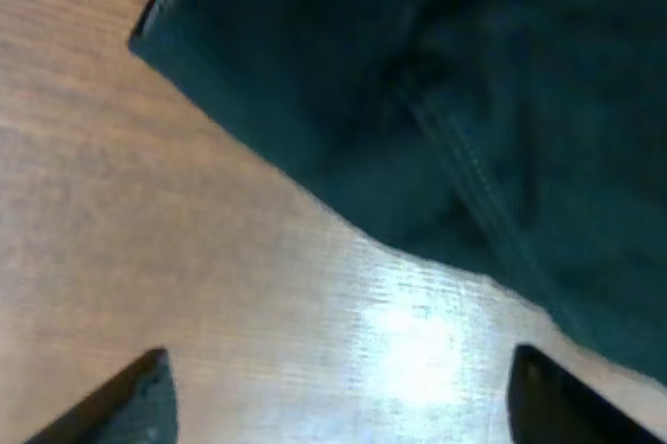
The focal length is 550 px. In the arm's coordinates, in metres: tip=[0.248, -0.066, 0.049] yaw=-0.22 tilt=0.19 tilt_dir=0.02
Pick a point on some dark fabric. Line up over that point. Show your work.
Dark fabric: at (549, 64)
Where the gripper would land: (302, 212)
Gap right in the picture ≈ 0.067 m
Gap up in the picture ≈ 0.039 m
Picture right, in the arm's axes = (cos(yaw), sin(yaw)) = (cos(-0.22), sin(-0.22)) = (0.976, -0.218)
Picture up, in the arm's axes = (-sin(yaw), cos(yaw)) = (0.218, 0.976)
Move = gap right * picture right + gap up * picture up = 0.067 * (0.976, -0.218) + 0.039 * (0.218, 0.976) = (0.074, 0.023) m
Goal = tip + move = (0.248, -0.066) + (0.074, 0.023) = (0.322, -0.043) m
Distance to move = sqrt(0.074^2 + 0.023^2) = 0.077 m
Lined up to begin with (within 0.02 m)? 0.077 >= 0.02, so no
